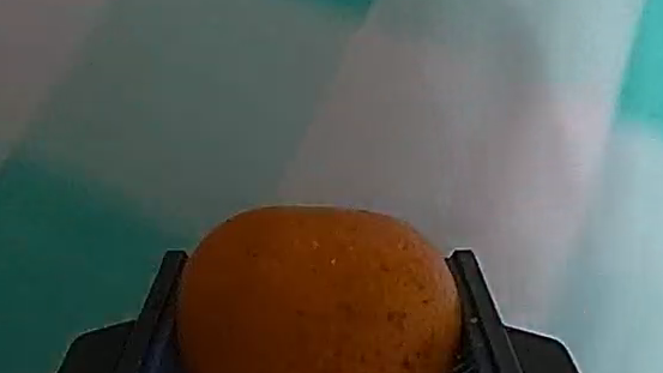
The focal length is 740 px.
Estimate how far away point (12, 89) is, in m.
0.165
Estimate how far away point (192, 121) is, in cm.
15.9
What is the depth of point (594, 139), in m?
0.149
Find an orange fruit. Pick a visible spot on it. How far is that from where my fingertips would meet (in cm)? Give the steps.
Where the fingertips would meet: at (323, 297), depth ~ 12.9 cm
Orange fruit: at (318, 322), depth ~ 9.7 cm
Forward = object depth - fingertip depth = 9.7 - 12.9 = -3.2 cm
Right of the fingertips ~ -0.1 cm
Down from the fingertips ~ -0.6 cm
Distance = sqrt(forward**2 + right**2 + down**2) = sqrt((-3.2)**2 + (-0.1)**2 + (-0.6)**2) = 3.3 cm
